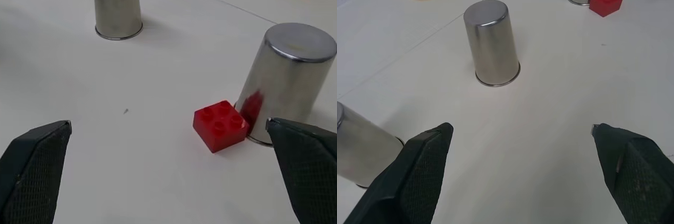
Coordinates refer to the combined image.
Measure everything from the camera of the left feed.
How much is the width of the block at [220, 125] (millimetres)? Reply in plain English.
The physical width of the block at [220, 125] comes out to 35 millimetres.
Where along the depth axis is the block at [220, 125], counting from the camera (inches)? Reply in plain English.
From the viewpoint of this photo, the block at [220, 125] is 8.6 inches away.
